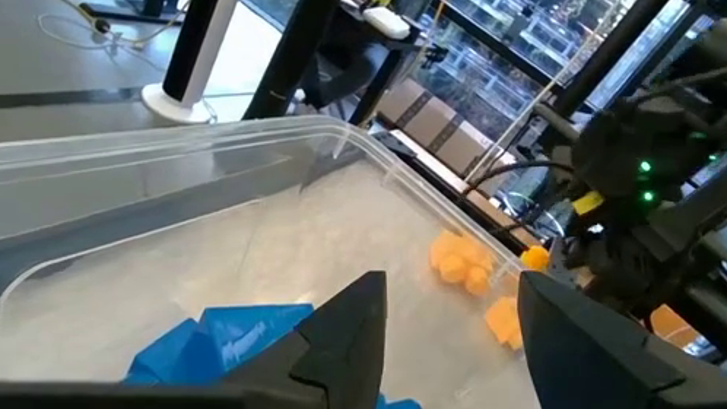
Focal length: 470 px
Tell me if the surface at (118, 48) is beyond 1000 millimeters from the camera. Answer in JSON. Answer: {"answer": true}
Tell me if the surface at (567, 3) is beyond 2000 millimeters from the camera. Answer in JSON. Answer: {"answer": true}
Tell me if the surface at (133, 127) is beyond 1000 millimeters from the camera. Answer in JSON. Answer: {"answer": true}
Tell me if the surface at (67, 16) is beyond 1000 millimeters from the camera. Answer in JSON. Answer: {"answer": true}
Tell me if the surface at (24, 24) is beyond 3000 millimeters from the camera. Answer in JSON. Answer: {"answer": false}
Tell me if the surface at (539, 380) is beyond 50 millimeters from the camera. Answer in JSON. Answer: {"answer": true}
